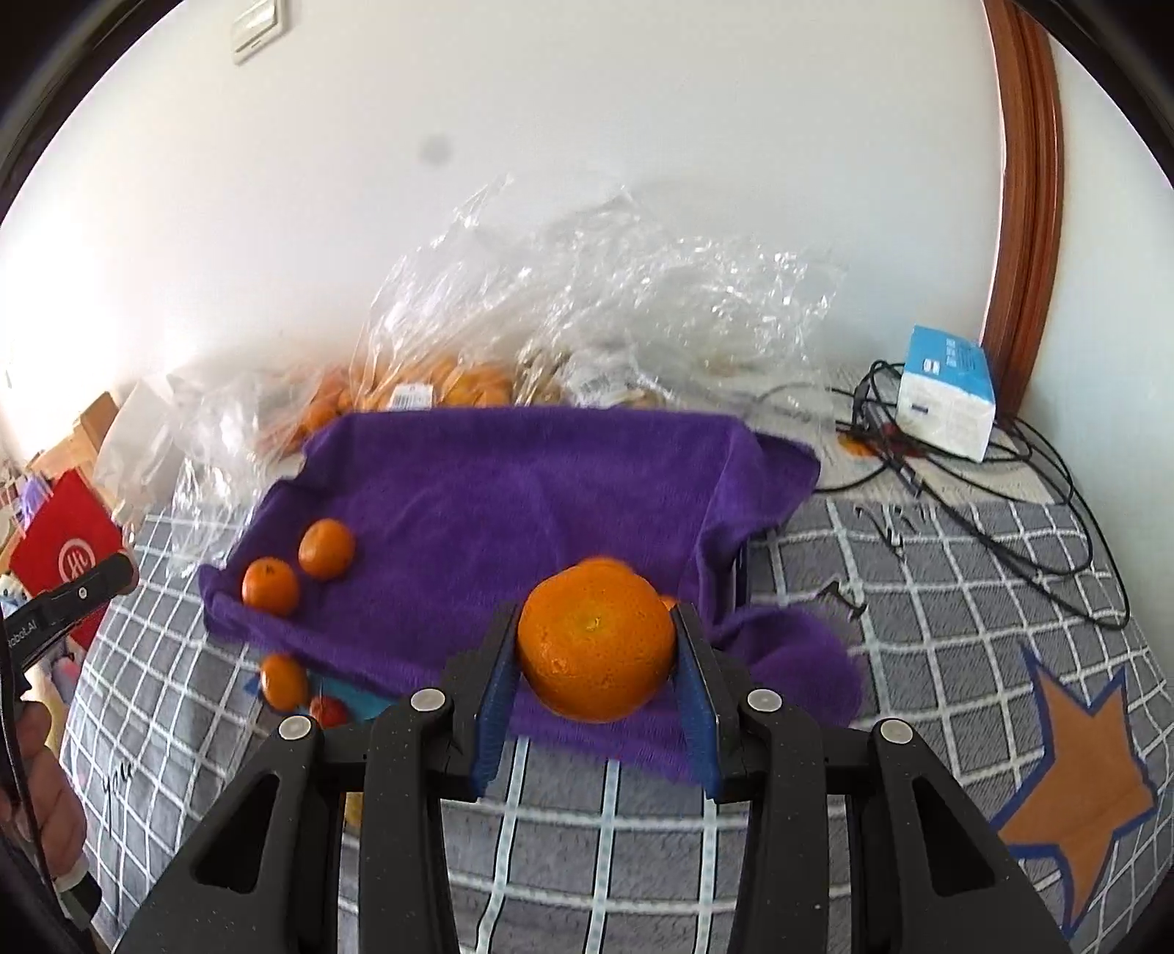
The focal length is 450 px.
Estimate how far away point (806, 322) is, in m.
0.326
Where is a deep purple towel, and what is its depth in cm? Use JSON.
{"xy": [462, 508], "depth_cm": 29.9}
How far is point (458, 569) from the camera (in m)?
0.261
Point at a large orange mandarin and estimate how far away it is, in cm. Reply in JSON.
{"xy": [596, 643], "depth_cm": 9.5}
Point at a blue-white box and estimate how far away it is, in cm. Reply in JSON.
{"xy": [947, 395], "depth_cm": 26.8}
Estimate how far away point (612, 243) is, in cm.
34.6
